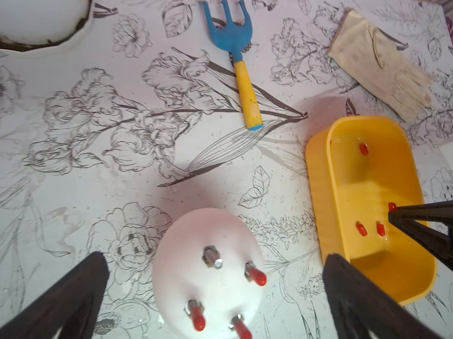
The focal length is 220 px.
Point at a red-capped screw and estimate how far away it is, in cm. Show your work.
Position in the image: (254, 274)
Edges: (245, 265), (264, 285)
Apparent size = √((264 − 245)² + (285 − 265)²) = 28 px
Real size ≈ 2.3 cm
Depth = focal length × real size / apparent size = 220 × 2.3 / 28 = 18.1 cm
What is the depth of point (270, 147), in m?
0.36
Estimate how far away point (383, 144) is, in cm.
38.1
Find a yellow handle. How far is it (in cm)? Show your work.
Position in the image: (245, 89)
Edges: (239, 61), (256, 129)
Apparent size = √((256 − 239)² + (129 − 61)²) = 70 px
Real size ≈ 10.4 cm
Depth = focal length × real size / apparent size = 220 × 10.4 / 70 = 32.7 cm
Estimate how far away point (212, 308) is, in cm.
18.2
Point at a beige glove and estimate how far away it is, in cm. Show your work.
Position in the image: (363, 51)
Edges: (338, 29), (426, 106)
Apparent size = √((426 − 338)² + (106 − 29)²) = 117 px
Real size ≈ 24.3 cm
Depth = focal length × real size / apparent size = 220 × 24.3 / 117 = 45.7 cm
